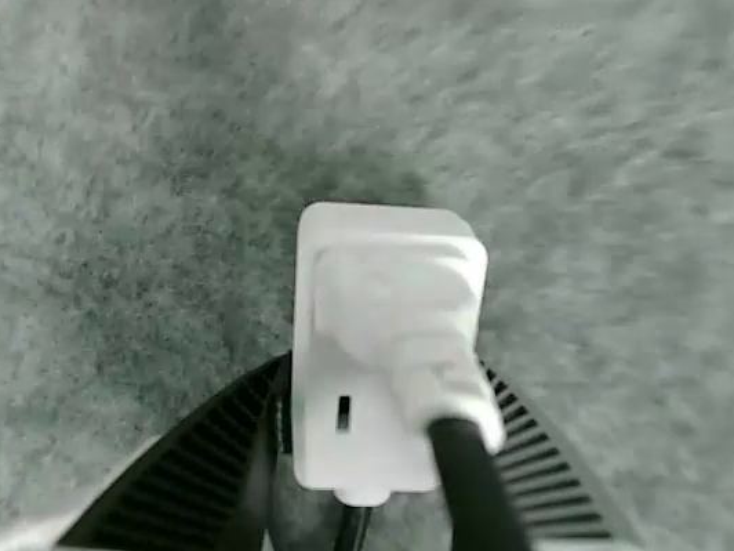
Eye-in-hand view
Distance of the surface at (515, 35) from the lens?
12.4 cm

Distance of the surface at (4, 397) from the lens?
15.5 cm

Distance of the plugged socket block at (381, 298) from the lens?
9.9 cm

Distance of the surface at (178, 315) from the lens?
14.2 cm

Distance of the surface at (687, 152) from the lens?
11.4 cm

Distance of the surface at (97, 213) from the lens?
15.0 cm

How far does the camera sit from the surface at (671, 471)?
11.2 cm

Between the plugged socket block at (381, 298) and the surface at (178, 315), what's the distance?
6.3 cm

